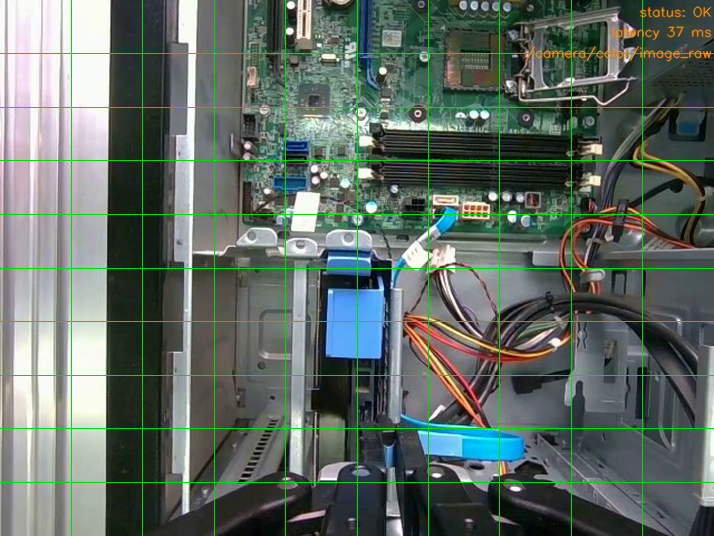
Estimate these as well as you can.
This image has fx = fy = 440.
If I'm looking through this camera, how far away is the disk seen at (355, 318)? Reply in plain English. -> The camera is 16.7 cm from the disk seen at (355, 318).
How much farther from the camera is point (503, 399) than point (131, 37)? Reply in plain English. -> 18.0 cm behind.
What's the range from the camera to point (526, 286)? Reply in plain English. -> I'd estimate 31.9 cm.
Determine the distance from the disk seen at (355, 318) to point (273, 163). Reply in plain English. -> About 17.5 cm.
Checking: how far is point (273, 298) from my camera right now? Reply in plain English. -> 32.1 cm or so.
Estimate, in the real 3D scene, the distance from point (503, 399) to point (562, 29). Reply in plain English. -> 26.3 cm or so.
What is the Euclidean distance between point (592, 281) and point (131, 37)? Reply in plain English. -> Roughly 27.8 cm in a straight line.
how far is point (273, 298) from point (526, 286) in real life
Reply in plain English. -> Estimated: 18.3 cm.
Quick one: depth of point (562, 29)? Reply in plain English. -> Close to 29.8 cm.
